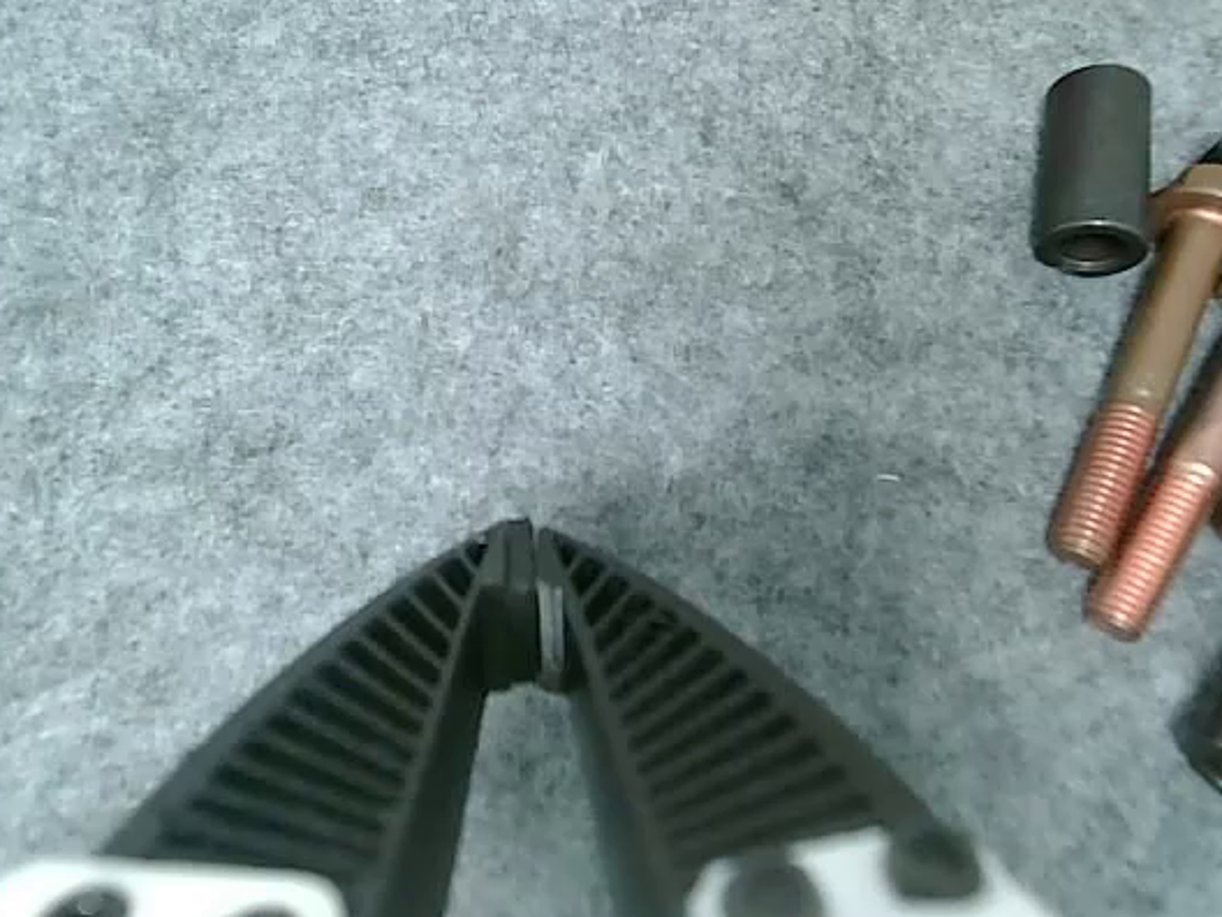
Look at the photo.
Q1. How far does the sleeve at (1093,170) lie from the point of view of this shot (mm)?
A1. 181 mm

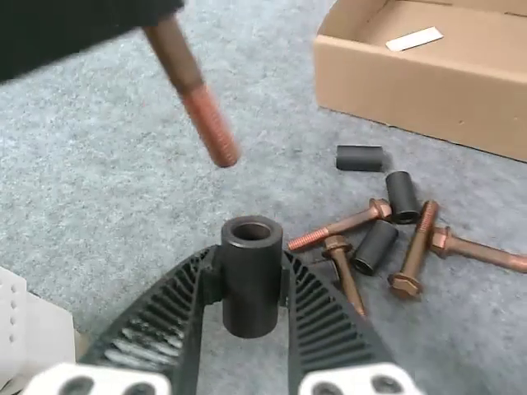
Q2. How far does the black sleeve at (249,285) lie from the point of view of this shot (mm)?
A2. 122 mm

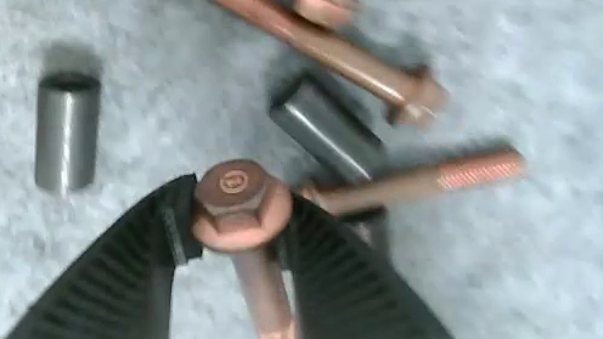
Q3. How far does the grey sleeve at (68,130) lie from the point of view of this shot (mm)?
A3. 158 mm

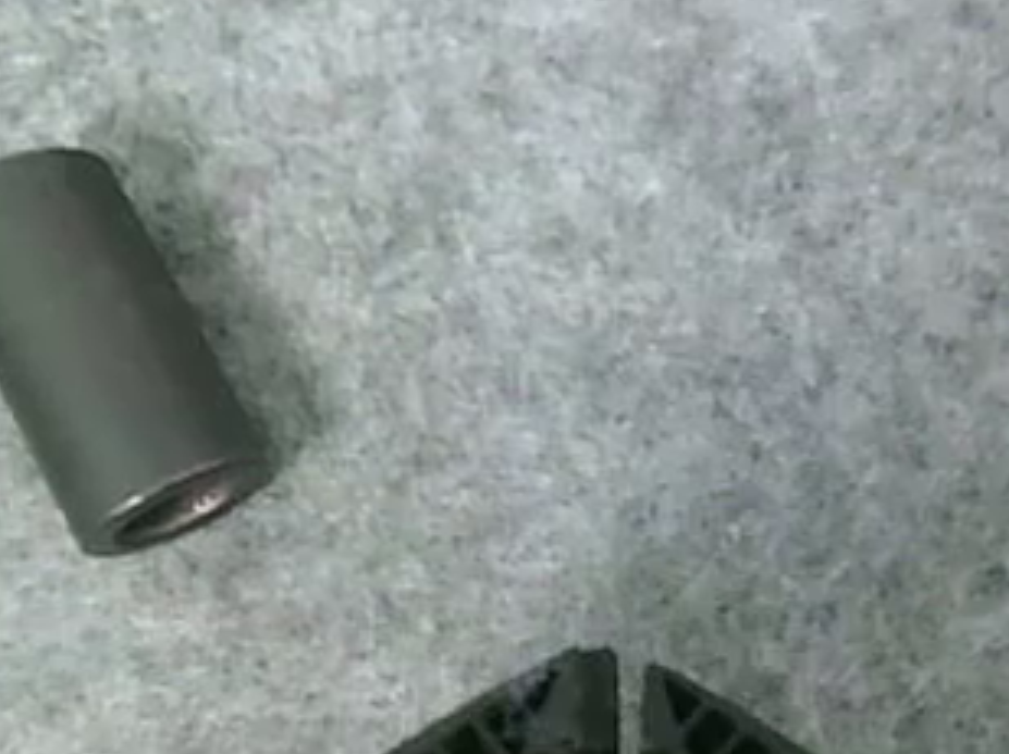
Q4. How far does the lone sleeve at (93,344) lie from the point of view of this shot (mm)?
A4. 130 mm

